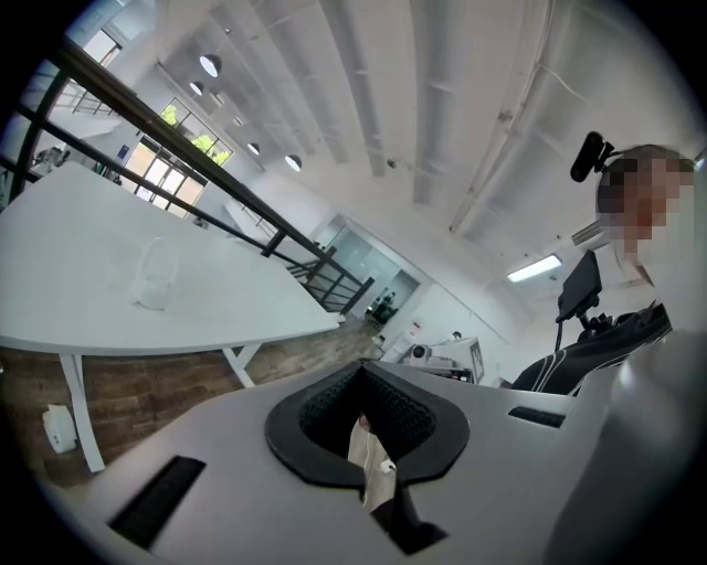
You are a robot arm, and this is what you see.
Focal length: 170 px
> Depth estimate for pixel (327, 203), please. Report lengths in meters.
5.19
> Say which is nearer to the lens: pixel (475, 267) or pixel (236, 148).
pixel (475, 267)
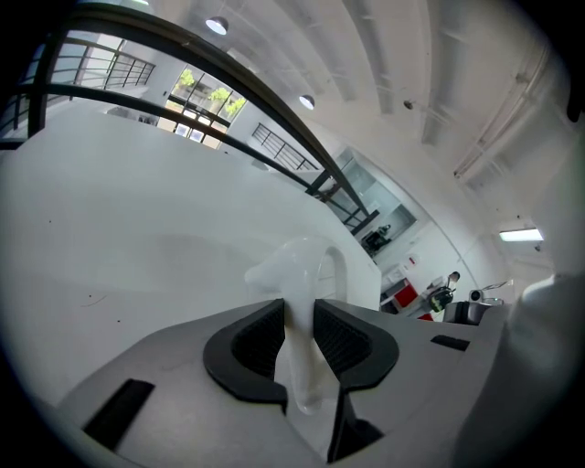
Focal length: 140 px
> Depth estimate for pixel (238, 200), please. Report lengths in meters.
0.28
> Say which is nearer to the lens: pixel (339, 154) or pixel (313, 221).
pixel (313, 221)
